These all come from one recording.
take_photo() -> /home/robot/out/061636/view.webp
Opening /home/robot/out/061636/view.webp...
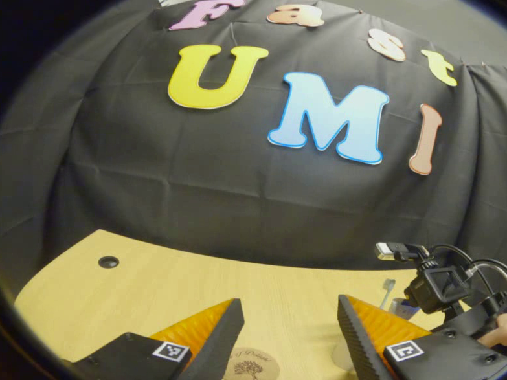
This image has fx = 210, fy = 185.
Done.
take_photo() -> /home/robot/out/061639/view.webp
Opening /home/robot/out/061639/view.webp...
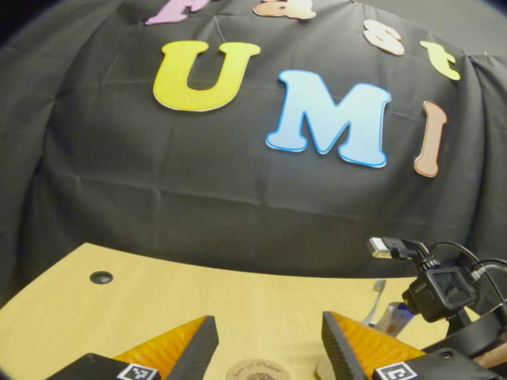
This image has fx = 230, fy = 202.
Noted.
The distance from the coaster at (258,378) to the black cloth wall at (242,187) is 0.601 m.
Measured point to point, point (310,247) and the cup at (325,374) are 0.523 m apart.
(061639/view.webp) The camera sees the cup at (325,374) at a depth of 0.247 m.
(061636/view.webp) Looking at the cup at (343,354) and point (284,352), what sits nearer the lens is the cup at (343,354).
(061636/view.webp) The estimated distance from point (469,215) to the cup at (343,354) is 0.911 m.
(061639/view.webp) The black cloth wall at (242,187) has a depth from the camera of 0.733 m.
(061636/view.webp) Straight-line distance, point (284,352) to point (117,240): 0.600 m.
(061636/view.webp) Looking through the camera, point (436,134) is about 0.629 m away.
